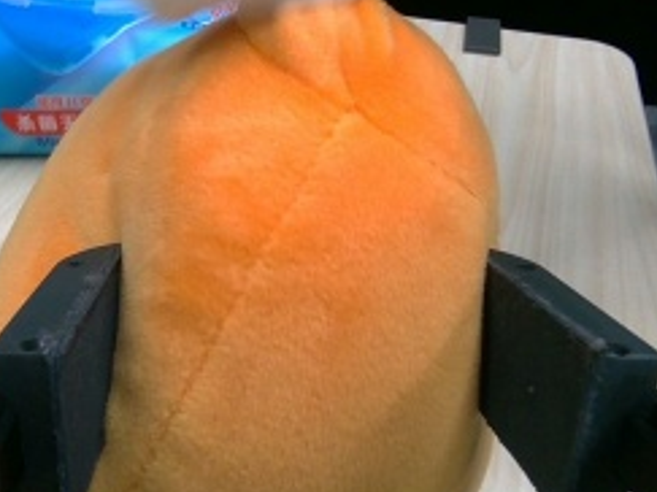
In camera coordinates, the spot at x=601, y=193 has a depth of 10.8 inches.
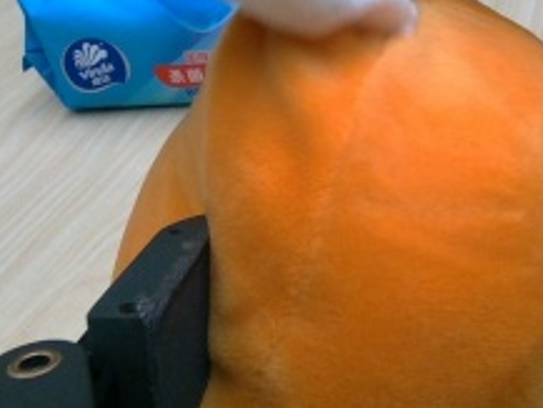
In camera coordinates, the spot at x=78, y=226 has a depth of 10.2 inches.
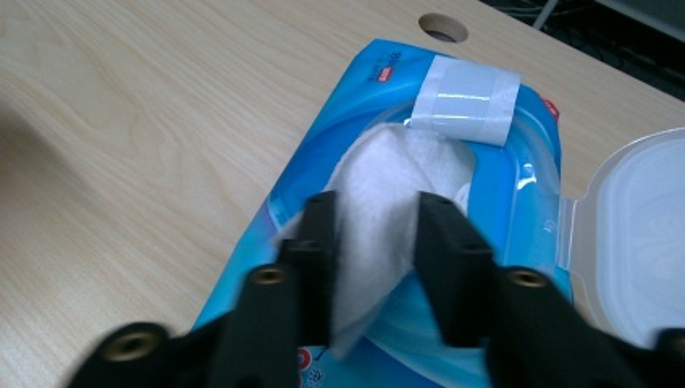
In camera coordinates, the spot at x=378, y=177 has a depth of 4.1 inches.
